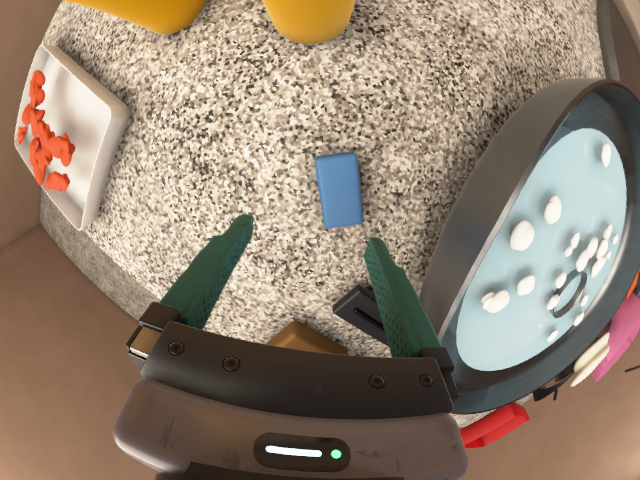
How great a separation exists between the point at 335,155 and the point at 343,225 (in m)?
0.09

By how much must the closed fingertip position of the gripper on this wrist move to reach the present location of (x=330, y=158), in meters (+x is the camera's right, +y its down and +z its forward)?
(0.018, -0.089, 0.093)

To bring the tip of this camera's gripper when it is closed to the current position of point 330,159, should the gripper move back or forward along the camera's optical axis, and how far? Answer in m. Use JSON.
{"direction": "forward", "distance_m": 0.093}

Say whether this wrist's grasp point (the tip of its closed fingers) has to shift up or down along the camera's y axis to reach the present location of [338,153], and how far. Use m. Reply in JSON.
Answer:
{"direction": "up", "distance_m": 0.098}

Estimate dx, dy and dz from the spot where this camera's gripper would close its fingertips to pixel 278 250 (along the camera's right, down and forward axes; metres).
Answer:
(-0.051, 0.017, 0.168)

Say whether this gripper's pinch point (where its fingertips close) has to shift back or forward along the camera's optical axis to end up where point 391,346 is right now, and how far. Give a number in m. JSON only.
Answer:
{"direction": "back", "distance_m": 0.070}

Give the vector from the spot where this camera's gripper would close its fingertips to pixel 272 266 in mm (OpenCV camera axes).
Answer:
(-63, 41, 180)

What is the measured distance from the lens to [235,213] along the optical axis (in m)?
0.31

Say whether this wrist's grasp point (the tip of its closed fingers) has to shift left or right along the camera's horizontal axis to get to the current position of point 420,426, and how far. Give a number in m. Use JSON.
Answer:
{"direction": "right", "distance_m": 0.030}

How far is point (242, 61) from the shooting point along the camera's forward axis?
0.738ft

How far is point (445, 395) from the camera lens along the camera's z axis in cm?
5.1

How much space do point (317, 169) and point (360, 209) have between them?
7.0 centimetres

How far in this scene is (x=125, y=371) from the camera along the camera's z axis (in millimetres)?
1071

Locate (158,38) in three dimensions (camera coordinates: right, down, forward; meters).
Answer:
(-0.220, -0.275, 0.195)

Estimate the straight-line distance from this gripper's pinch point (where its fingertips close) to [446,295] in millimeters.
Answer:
141

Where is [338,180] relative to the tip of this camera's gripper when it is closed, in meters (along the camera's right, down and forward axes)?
(0.028, -0.066, 0.103)

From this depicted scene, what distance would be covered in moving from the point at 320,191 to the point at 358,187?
4.5 centimetres

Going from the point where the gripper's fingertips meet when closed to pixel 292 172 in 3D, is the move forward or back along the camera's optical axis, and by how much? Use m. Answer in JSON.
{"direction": "forward", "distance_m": 0.121}

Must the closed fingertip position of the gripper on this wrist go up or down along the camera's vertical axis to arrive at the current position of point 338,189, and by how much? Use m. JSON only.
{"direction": "up", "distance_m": 0.056}

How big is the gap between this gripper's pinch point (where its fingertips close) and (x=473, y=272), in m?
0.14
